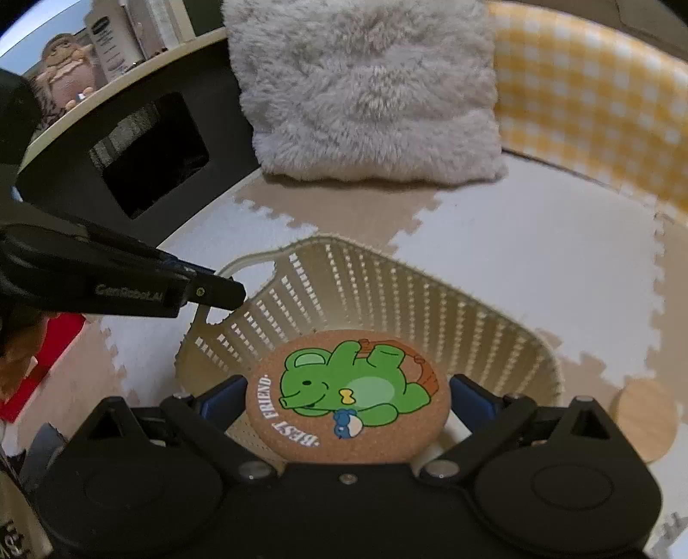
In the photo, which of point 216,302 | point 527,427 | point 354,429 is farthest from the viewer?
point 216,302

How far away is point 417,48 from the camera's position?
258 mm

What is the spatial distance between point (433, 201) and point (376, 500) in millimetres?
357

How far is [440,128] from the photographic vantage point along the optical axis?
311mm

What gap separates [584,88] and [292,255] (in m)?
0.386

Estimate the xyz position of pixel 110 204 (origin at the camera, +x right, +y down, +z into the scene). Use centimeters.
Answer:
(-34.6, -13.4, 34.8)

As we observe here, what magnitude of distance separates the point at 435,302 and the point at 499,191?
25.6 centimetres

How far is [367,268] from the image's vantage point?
0.203m

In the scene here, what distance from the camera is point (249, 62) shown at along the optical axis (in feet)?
1.060

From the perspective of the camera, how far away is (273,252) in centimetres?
20.5

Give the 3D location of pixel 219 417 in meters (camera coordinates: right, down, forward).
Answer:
(-0.048, 0.044, 0.104)

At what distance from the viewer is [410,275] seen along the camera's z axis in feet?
0.580

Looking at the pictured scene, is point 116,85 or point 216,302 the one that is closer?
point 216,302

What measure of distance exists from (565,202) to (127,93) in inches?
23.08

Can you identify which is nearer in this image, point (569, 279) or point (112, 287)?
point (112, 287)

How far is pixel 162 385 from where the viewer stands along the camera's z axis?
26.9cm

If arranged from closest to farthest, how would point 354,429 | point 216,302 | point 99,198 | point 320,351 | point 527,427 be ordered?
point 527,427, point 354,429, point 320,351, point 216,302, point 99,198

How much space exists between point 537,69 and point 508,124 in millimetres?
107

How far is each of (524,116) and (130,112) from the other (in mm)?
542

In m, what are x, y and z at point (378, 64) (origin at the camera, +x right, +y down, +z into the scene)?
(0.029, -0.251, 0.277)

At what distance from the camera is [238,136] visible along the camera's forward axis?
452mm

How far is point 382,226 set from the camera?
346mm

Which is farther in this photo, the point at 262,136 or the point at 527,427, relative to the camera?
the point at 262,136
